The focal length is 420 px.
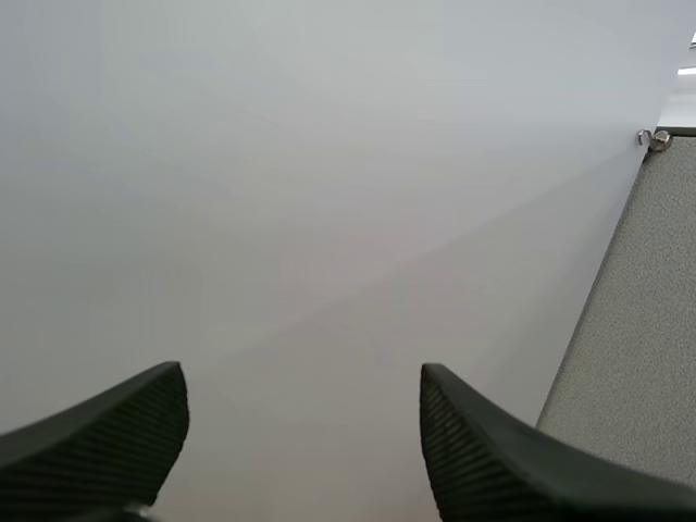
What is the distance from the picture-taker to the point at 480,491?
7.4cm

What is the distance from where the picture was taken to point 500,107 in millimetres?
412

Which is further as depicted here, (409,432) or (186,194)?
(409,432)

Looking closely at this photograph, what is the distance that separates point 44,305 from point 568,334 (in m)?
0.545

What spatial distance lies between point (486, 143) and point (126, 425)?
0.408 metres

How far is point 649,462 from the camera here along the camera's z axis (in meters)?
0.396

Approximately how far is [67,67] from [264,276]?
227mm

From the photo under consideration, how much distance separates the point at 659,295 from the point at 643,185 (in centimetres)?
12.0

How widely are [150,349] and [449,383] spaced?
0.363 meters

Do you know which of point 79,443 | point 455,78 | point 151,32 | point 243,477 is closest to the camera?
point 79,443

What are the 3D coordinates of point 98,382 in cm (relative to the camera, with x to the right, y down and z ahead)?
(-23.4, 10.9, 38.8)

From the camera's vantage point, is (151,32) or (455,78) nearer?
(151,32)

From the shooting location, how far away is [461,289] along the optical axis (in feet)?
1.490

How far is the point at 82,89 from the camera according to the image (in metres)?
0.327

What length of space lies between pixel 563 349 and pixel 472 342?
0.125m

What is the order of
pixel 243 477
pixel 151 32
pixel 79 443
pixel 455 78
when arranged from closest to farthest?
pixel 79 443 < pixel 151 32 < pixel 455 78 < pixel 243 477

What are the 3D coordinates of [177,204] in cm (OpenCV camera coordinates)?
(-15.0, -5.3, 36.5)

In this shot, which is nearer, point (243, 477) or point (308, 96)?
point (308, 96)

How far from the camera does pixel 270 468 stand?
1.510ft

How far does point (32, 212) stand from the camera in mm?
339

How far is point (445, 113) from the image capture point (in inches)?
15.78

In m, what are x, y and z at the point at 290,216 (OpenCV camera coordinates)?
(-0.055, -0.045, 0.391)

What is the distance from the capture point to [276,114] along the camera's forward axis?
36.6 centimetres
